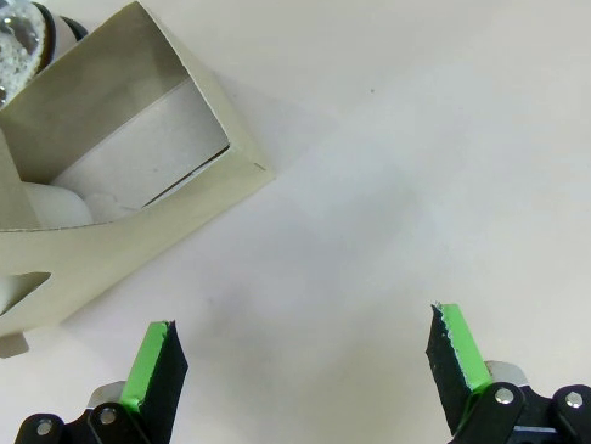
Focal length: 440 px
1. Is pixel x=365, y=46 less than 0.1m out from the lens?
No.
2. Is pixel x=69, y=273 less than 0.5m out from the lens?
Yes.
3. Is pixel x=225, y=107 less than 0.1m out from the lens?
No.
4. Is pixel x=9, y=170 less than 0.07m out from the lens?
No.
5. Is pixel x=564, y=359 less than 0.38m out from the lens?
Yes.
